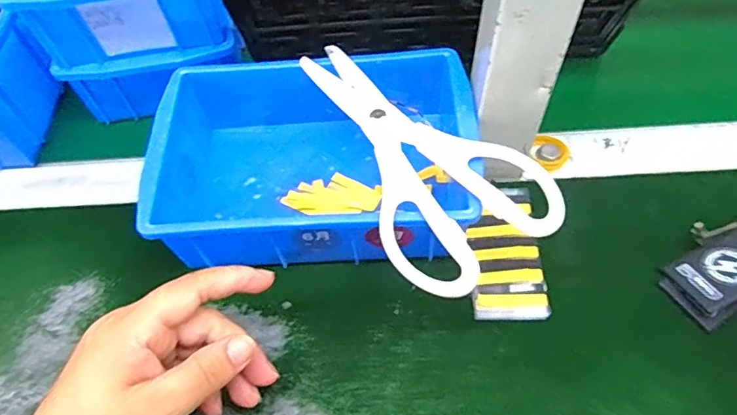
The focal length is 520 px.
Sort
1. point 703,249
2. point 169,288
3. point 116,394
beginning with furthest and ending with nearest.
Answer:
point 703,249 → point 169,288 → point 116,394

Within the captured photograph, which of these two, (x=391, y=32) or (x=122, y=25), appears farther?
(x=391, y=32)

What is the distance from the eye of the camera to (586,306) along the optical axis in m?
0.32

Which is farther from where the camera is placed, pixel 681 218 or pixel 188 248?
pixel 681 218

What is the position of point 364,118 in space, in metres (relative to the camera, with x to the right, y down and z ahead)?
(-0.003, -0.055, 0.319)

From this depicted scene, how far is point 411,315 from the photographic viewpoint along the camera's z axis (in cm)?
32.5

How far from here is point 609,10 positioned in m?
0.39

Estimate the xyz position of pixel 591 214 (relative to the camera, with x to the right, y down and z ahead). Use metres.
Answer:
(0.152, 0.005, 0.357)

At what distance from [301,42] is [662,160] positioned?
0.29 meters

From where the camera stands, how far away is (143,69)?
38.6cm

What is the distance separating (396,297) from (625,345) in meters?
0.14

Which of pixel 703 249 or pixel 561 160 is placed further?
pixel 561 160

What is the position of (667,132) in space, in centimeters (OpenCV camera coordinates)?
(22.8, -5.7, 39.8)

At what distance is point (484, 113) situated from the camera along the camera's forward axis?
318 millimetres

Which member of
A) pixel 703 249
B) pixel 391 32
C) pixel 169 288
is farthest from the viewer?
pixel 391 32

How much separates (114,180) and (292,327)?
19.1cm

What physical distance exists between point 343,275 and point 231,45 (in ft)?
0.63

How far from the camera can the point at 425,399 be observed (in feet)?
0.97

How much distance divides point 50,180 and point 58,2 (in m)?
0.14

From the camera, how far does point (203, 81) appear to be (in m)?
0.36

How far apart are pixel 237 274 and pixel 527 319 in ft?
0.57

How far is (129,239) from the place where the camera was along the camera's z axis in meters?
0.37

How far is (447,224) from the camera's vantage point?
0.28 m
